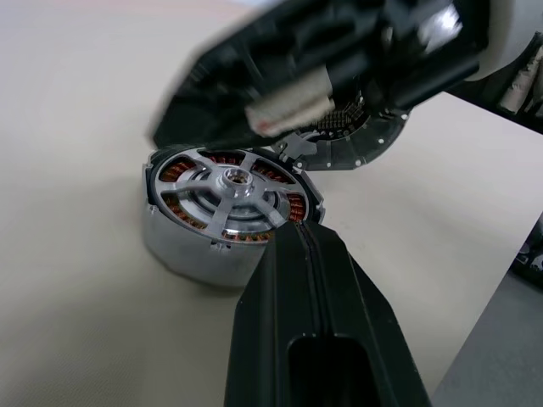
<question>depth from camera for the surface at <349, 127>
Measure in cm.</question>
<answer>roughly 15.4 cm</answer>
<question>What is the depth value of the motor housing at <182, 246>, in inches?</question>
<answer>roughly 5.5 in</answer>
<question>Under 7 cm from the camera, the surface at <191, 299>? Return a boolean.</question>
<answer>false</answer>
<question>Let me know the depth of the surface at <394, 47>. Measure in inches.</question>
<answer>roughly 3.7 in</answer>
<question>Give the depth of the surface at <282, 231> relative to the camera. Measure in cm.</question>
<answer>roughly 8.2 cm</answer>
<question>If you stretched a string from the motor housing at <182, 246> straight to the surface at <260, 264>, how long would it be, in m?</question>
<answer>roughly 0.071 m</answer>
